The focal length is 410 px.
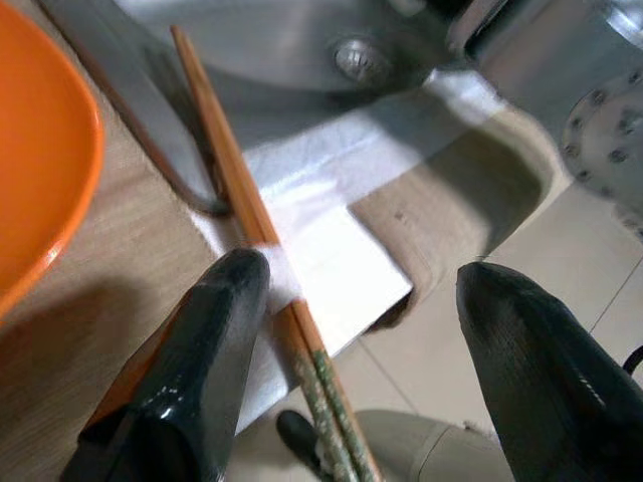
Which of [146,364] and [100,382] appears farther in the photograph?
[100,382]

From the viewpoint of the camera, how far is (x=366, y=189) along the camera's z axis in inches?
7.62

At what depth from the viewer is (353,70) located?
1.818ft

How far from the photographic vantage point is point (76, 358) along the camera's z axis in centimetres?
12.4

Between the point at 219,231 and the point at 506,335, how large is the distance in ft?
0.379

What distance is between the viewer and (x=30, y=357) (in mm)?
120

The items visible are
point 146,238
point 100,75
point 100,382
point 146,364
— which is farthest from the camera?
point 100,75

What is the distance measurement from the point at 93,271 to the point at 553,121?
0.657 feet

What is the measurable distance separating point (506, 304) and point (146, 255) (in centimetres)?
12.1

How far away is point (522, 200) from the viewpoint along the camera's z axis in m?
0.225

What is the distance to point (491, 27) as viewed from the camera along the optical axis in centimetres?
17.9

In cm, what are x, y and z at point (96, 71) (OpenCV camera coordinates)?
(-10.4, -7.7, 18.2)

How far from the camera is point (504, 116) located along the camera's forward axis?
0.248 m

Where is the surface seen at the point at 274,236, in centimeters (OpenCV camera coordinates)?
(-2.0, -0.2, 16.2)

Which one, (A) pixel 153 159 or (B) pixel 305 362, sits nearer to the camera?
(B) pixel 305 362

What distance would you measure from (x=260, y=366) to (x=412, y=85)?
0.608 ft

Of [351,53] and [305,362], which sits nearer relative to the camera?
[305,362]

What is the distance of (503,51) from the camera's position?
179 mm

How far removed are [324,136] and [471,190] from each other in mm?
82

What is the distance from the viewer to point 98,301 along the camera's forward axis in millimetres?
134

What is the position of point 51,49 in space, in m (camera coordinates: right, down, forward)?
(-0.108, -0.076, 0.159)

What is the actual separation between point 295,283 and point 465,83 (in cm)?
17.8

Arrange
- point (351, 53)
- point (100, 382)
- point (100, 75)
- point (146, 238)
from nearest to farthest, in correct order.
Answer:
1. point (100, 382)
2. point (146, 238)
3. point (100, 75)
4. point (351, 53)
